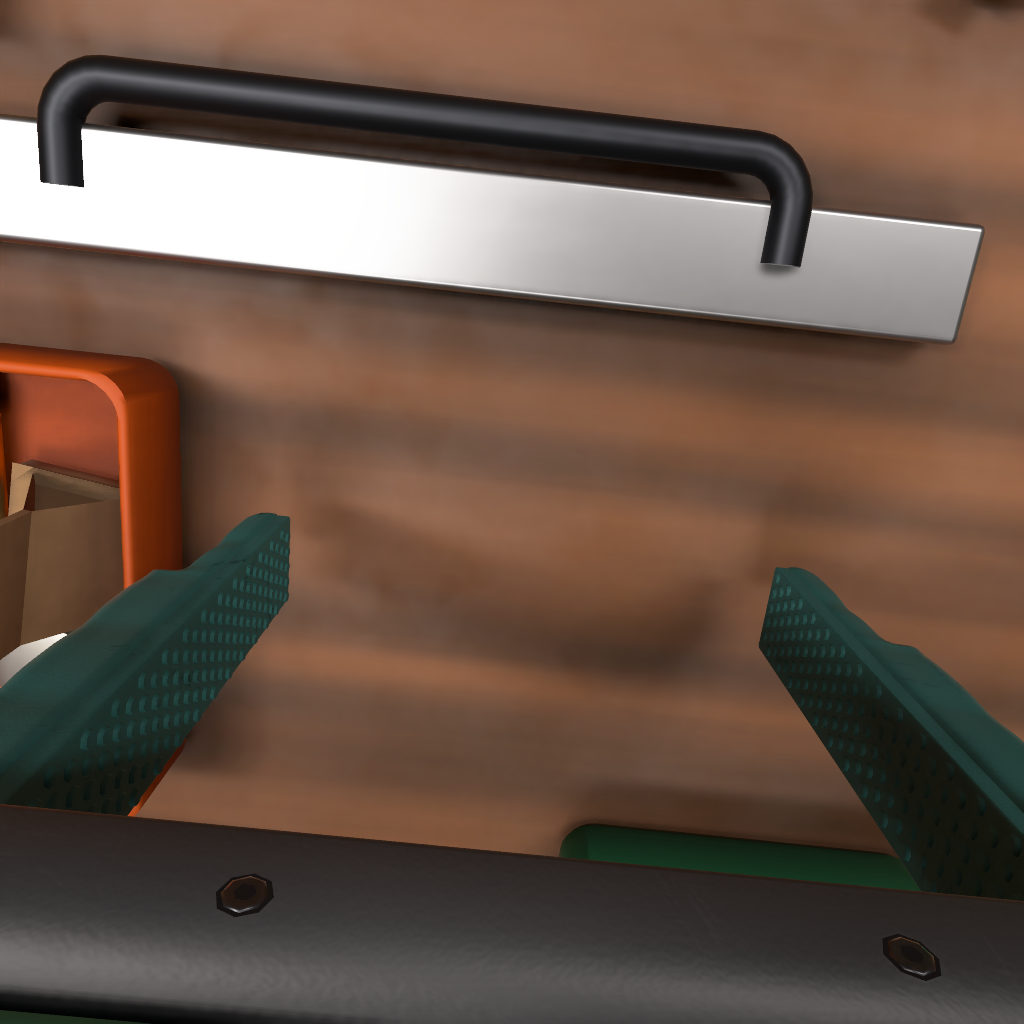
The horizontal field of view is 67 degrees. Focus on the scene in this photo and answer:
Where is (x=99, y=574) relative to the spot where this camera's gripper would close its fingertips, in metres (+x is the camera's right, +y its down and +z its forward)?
(-0.120, -0.002, 0.007)

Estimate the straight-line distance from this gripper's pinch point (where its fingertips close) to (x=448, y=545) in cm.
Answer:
3.6

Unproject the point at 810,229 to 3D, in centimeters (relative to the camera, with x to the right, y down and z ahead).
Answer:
(7.5, -7.1, 19.2)

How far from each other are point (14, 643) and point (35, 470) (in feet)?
0.159

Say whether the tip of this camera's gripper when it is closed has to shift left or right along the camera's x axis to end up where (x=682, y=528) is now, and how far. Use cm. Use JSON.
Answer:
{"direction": "right", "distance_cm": 4.6}

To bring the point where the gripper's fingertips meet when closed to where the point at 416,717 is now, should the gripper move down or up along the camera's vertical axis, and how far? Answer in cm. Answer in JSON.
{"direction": "down", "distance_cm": 4.8}

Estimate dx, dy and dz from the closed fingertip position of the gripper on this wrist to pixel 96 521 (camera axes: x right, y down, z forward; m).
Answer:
(-0.117, -0.017, 0.000)

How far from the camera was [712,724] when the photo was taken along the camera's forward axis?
0.817 feet

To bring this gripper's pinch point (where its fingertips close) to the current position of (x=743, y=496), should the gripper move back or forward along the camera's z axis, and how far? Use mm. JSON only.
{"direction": "forward", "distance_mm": 20}

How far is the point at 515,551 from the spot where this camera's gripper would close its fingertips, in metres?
0.027

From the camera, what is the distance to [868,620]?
0.238 meters

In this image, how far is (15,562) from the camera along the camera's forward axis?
0.617 ft

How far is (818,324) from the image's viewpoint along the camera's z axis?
19.9 cm

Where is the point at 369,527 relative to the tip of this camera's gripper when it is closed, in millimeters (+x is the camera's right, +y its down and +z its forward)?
(-48, -14, 24)

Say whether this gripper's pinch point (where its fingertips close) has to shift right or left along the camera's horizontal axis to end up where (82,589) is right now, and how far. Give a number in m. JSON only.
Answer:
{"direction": "left", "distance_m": 0.123}

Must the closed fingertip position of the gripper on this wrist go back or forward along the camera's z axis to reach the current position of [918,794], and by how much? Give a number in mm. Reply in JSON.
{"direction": "back", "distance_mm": 78}

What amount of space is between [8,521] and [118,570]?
4.1 cm

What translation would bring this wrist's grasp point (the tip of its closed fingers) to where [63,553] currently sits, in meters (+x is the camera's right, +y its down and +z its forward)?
(-0.122, -0.008, -0.006)

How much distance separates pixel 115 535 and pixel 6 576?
32 millimetres

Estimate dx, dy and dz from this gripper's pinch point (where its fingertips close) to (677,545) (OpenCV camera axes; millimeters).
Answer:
(45, -9, 24)
